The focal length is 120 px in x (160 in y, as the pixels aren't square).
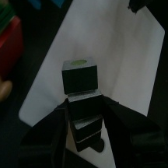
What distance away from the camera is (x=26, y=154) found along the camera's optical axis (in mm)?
68

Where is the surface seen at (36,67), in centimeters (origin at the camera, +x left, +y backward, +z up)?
(9.1, -23.4, 2.3)

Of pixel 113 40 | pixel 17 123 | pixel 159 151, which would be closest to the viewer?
pixel 159 151

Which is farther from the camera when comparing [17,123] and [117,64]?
[117,64]

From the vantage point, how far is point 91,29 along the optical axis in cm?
28.6

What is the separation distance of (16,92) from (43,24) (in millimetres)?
113

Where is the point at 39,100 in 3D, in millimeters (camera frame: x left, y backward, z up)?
(85, -229, -23)

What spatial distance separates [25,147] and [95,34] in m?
0.256

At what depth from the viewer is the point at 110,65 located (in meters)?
0.299

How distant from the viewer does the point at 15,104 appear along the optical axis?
0.704 ft

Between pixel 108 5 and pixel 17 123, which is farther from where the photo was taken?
pixel 108 5

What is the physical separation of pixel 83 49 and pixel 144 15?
0.221m

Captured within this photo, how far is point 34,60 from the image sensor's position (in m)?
0.233

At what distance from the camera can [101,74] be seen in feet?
0.943

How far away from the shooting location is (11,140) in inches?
8.21

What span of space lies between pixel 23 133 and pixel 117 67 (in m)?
0.232

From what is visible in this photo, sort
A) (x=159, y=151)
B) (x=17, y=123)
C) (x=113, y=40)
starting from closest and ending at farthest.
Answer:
(x=159, y=151) → (x=17, y=123) → (x=113, y=40)

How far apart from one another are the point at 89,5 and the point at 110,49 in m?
0.092

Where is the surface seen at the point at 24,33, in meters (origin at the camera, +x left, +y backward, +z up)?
(0.113, -0.230, 0.072)

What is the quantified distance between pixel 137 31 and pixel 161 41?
100 mm

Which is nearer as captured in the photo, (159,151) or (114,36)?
(159,151)

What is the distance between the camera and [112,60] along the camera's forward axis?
0.994ft

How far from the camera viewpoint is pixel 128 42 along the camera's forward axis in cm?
32.8
